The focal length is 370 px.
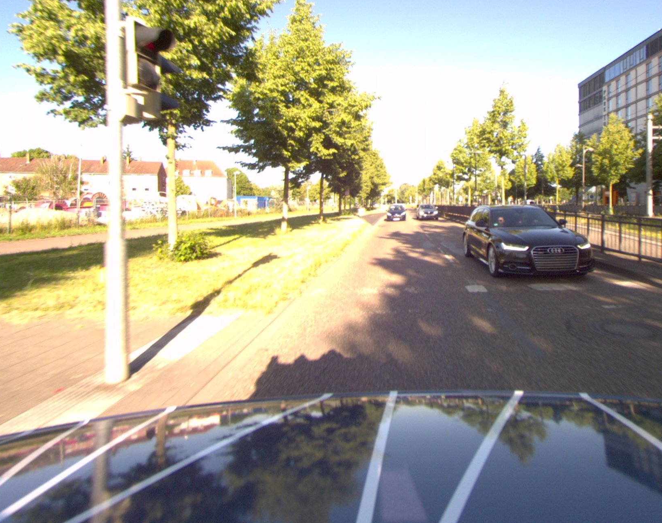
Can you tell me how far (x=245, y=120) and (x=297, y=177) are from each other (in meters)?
11.7

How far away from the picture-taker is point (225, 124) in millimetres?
17591

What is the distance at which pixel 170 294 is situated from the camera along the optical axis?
7.60 metres

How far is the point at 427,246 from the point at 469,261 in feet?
12.5

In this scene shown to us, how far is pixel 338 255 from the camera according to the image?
1139 cm

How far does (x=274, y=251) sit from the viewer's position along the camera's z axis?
14150 mm

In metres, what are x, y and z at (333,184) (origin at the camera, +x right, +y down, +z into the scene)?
(0.47, -8.06, 38.34)

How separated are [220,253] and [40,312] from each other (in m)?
7.61

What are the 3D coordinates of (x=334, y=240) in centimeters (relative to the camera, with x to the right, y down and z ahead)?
(29, -98, 1673)

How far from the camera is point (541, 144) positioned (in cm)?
6944

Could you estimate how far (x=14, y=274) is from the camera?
1055 cm

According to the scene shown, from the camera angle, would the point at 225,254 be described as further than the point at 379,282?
Yes

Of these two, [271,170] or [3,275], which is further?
[271,170]

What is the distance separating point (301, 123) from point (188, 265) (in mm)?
8679

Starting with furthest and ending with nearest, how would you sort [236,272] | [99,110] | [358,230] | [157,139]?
[358,230] > [157,139] > [236,272] > [99,110]

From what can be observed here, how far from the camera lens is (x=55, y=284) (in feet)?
29.8

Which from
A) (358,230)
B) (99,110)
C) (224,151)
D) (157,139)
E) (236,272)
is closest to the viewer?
(99,110)

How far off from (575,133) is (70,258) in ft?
209

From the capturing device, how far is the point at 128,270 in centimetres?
1072

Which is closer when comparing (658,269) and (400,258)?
(658,269)

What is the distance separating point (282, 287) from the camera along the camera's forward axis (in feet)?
24.1

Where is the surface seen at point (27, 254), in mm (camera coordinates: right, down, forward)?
(-9895, -385, 14438)

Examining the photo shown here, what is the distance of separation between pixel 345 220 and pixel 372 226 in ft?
23.5
